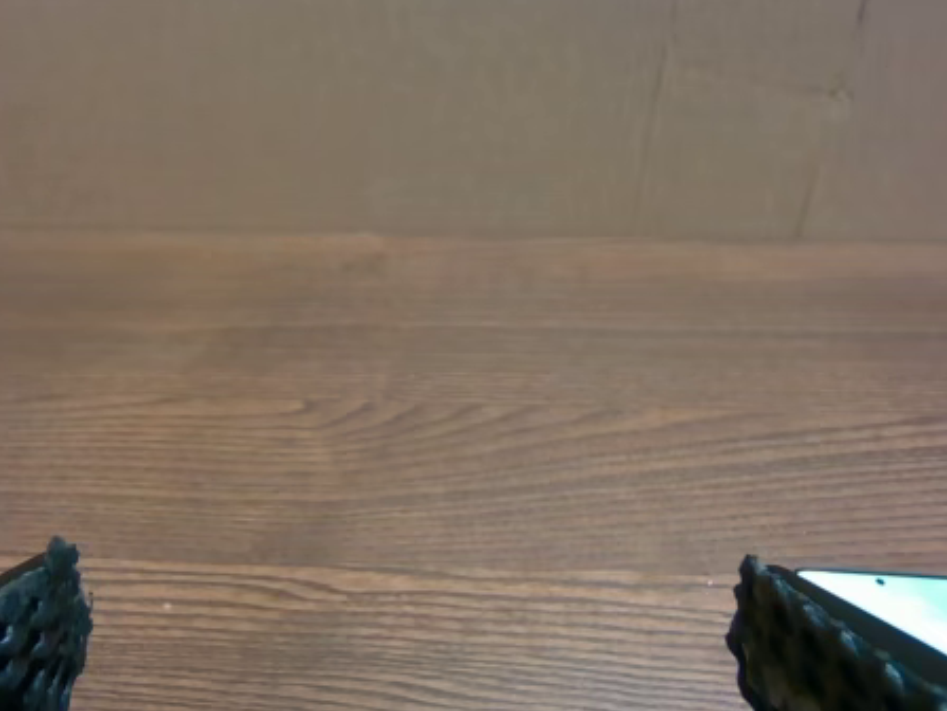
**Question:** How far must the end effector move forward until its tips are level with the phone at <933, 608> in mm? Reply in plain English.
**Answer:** The phone at <933, 608> is 130 millimeters ahead.

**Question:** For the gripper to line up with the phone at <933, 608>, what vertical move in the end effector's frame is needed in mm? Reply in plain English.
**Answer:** Should be 143 millimeters down.

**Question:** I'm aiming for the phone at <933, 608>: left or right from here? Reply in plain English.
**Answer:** Confirmed: right.

